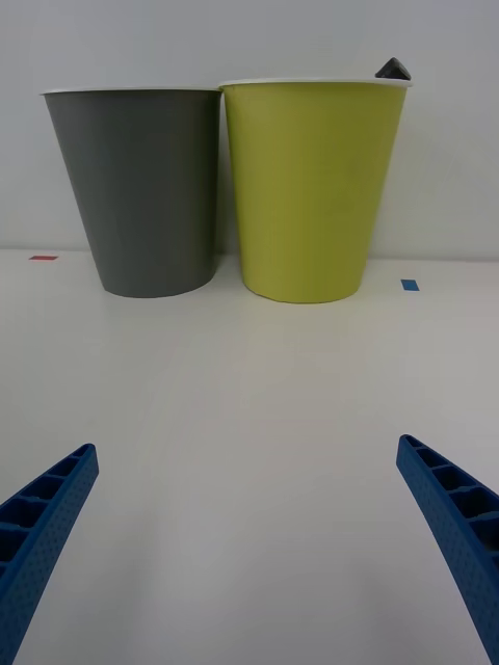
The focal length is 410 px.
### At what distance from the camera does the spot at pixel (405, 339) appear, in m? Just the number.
0.414

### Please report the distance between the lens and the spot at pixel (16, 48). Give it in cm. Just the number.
55.5

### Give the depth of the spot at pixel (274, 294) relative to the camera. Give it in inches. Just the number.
19.5

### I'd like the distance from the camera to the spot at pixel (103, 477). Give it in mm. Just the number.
264

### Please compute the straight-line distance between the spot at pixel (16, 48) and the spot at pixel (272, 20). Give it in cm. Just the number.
35.3

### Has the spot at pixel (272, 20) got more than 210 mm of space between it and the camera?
yes

